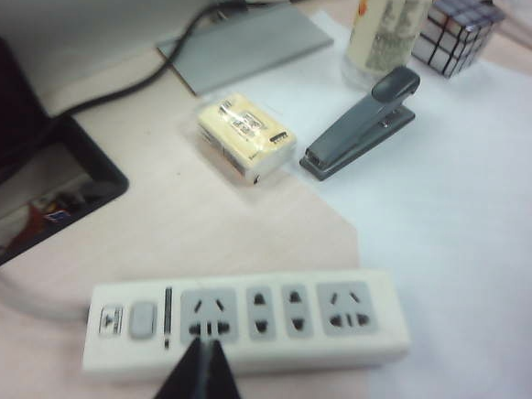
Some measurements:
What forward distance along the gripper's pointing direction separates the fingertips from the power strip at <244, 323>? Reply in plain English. The fingertips would draw even with the power strip at <244, 323> after a forward move of 0.116 metres.
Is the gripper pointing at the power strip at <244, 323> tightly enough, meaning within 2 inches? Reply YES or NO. NO
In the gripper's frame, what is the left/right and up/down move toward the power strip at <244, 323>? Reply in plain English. The sideways and vertical offset from the gripper's axis to the power strip at <244, 323> is 0.006 metres to the right and 0.121 metres down.
